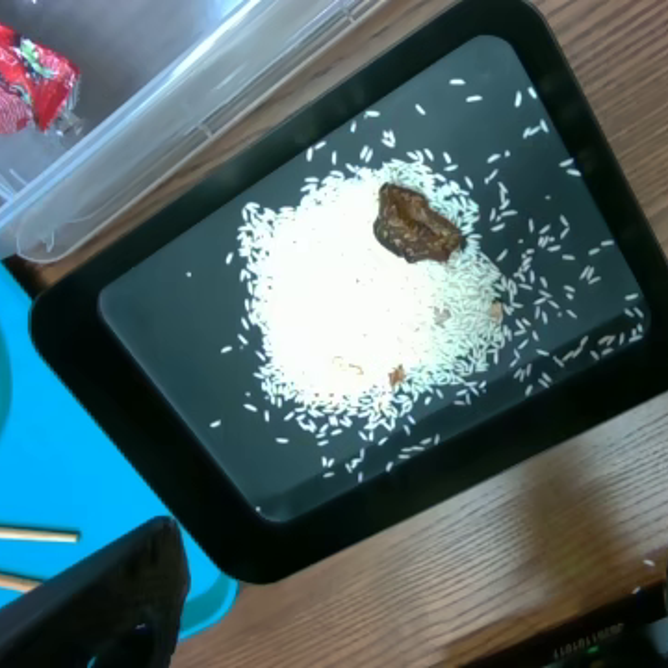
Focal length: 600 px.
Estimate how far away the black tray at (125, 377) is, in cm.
29.1
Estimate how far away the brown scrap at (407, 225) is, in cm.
28.4
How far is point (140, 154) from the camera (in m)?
0.274
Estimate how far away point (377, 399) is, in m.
0.324
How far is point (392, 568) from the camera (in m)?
0.364
